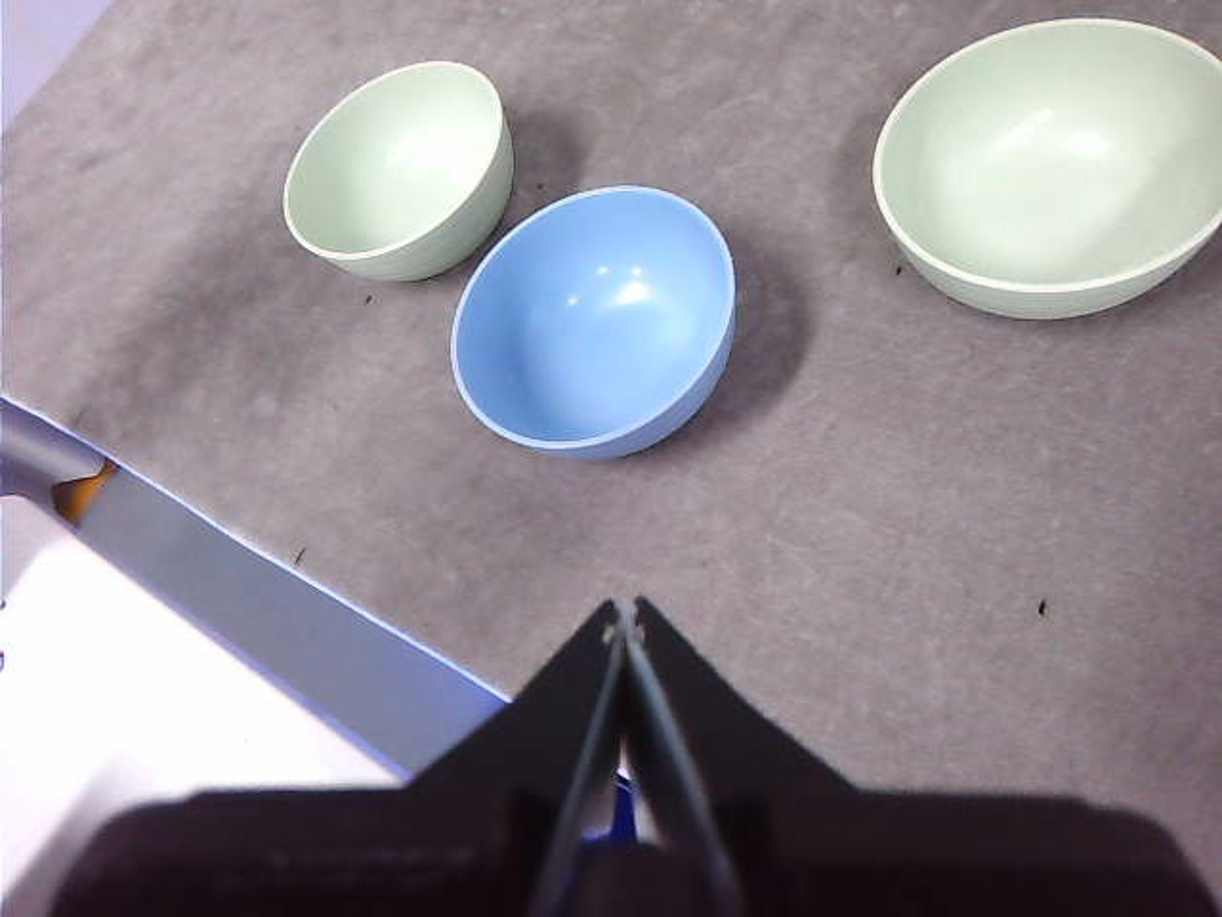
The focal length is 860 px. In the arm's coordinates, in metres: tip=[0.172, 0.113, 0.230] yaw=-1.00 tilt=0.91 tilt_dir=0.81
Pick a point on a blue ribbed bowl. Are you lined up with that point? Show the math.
Blue ribbed bowl: pixel (596, 316)
Where the gripper would land, going straight down: (796, 804)
Gap right in the picture ≈ -0.079 m
Gap up in the picture ≈ 0.232 m
Picture right, in the arm's axes = (cos(yaw), sin(yaw)) = (cos(-1.00), sin(-1.00)) = (0.540, -0.841)
Picture up, in the arm's axes = (-sin(yaw), cos(yaw)) = (0.841, 0.540)
Move = gap right × picture right + gap up × picture up = -0.079 × (0.540, -0.841) + 0.232 × (0.841, 0.540) = (0.152, 0.192) m
Goal = tip + move = (0.172, 0.113) + (0.152, 0.192) = (0.324, 0.305) m
Length of the move = √(0.152² + 0.192²) = 0.245 m
Lined up (within 0.02 m)? 0.245 ≥ 0.02, so no
